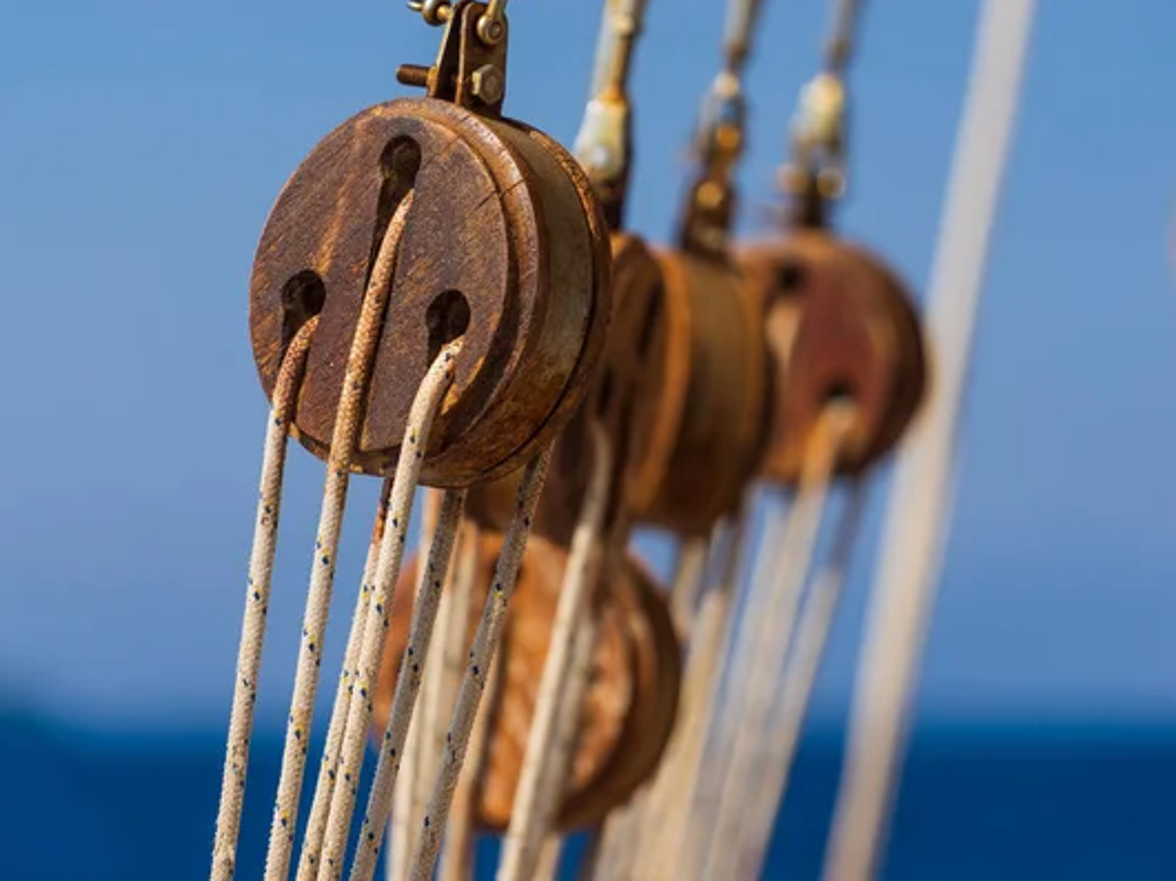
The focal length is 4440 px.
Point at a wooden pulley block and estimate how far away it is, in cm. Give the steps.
Pixel: (442, 285)
Opposite edges: (362, 112), (518, 467)
Apparent size = √((518 - 362)² + (467 - 112)²) = 388 px
Real size ≈ 12.5 cm
Distance from the camera = focal length · real size / apparent size = 4440 · 12.5 / 388 = 143.0 cm
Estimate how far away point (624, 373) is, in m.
1.815
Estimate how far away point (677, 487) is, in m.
2.035
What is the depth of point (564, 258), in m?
1.427
